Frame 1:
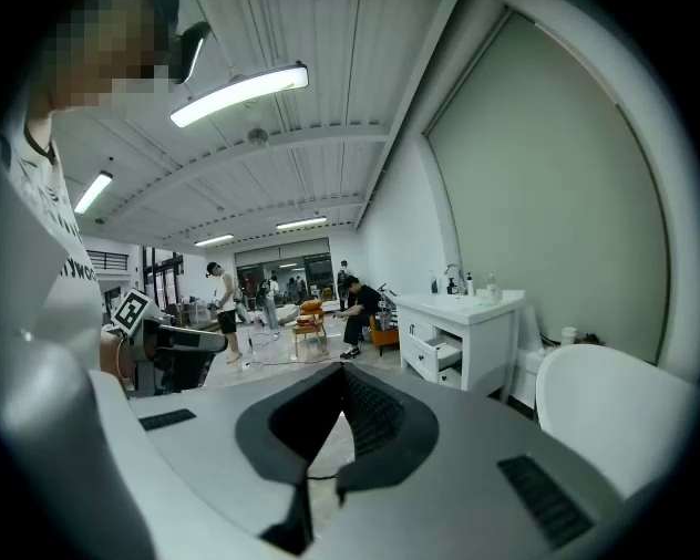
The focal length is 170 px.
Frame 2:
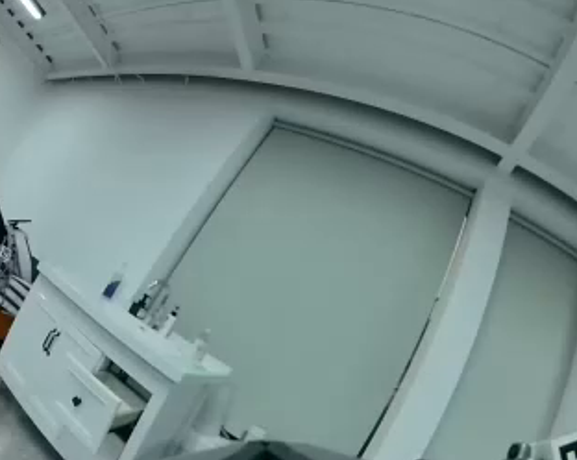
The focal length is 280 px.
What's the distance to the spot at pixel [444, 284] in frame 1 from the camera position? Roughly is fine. 5 ft
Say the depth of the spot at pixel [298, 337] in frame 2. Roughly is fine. 5 ft
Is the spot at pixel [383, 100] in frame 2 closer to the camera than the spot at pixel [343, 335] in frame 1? yep
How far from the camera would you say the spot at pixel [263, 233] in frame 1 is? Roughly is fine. 13 ft
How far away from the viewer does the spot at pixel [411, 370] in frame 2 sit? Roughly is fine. 4 ft
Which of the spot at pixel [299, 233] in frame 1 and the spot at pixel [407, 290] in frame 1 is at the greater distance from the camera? the spot at pixel [299, 233] in frame 1
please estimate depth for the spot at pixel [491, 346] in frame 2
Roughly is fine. 4 ft
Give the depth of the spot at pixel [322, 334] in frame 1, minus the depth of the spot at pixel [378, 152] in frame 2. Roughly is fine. 4 ft
